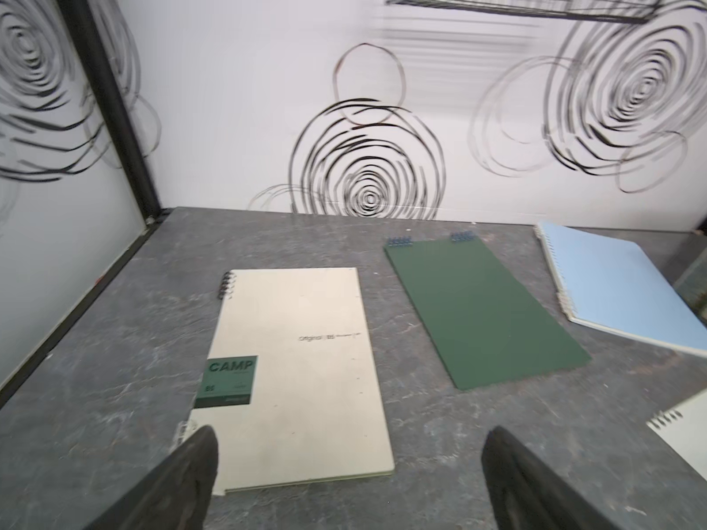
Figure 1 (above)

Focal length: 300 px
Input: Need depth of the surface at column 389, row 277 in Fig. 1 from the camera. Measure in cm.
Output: 46.0 centimeters
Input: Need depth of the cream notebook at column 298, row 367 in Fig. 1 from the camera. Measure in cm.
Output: 32.7 centimeters
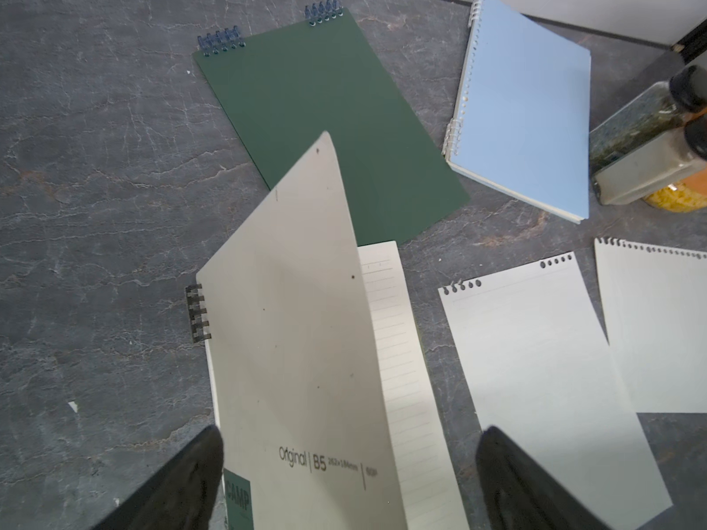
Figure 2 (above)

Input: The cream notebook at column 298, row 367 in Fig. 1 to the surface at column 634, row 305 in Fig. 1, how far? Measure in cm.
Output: 49.2 centimeters
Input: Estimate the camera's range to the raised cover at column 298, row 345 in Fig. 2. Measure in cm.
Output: 13.0 centimeters
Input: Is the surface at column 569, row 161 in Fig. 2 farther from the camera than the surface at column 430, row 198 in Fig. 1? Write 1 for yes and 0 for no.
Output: 0
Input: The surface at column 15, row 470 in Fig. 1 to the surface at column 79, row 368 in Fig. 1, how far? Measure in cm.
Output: 9.1 centimeters
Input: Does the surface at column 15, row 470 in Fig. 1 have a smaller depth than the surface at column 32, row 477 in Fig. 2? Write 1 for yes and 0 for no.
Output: 0
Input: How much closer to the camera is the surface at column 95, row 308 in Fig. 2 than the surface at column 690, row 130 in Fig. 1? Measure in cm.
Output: 33.4 centimeters
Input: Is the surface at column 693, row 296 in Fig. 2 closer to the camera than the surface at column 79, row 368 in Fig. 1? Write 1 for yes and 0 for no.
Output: 0
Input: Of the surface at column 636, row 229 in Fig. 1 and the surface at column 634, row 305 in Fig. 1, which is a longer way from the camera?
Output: The surface at column 636, row 229 in Fig. 1
